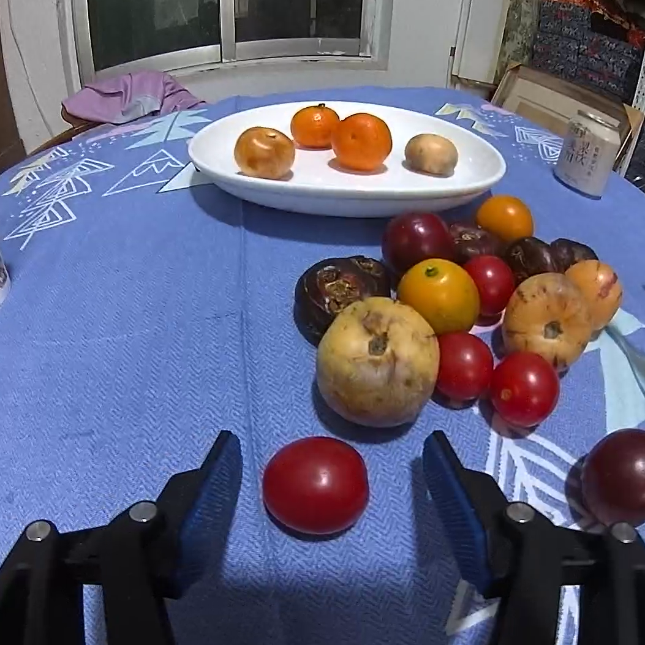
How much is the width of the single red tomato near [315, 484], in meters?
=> Around 0.032 m, I'd say.
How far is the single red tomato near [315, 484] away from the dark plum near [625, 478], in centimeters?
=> 10.7 cm or so.
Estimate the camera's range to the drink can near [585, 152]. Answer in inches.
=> Maybe 11.5 in.
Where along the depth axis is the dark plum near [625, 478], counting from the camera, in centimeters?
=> Close to 9.5 cm.
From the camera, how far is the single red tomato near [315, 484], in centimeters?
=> Estimated at 10.1 cm.
